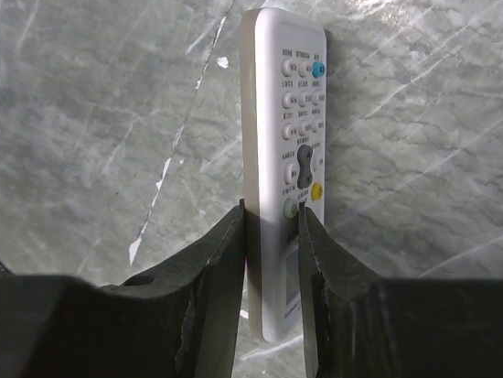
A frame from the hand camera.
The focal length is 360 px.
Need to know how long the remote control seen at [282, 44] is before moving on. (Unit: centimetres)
12.7 cm
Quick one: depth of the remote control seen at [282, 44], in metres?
0.122 m
